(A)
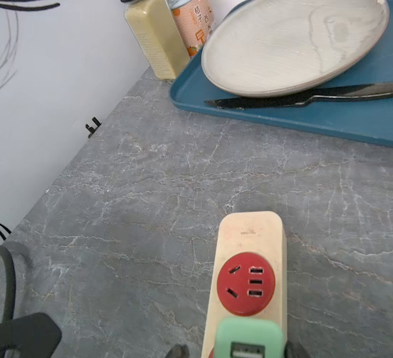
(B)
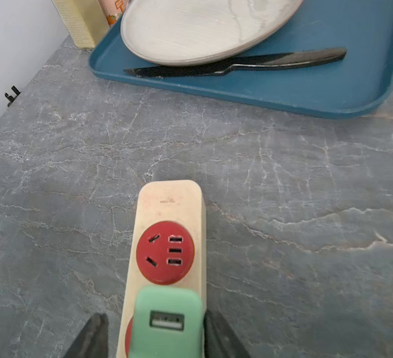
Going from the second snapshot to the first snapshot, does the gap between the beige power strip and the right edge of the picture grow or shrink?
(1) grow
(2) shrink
(2)
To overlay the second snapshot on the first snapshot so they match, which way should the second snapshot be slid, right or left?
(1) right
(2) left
(1)
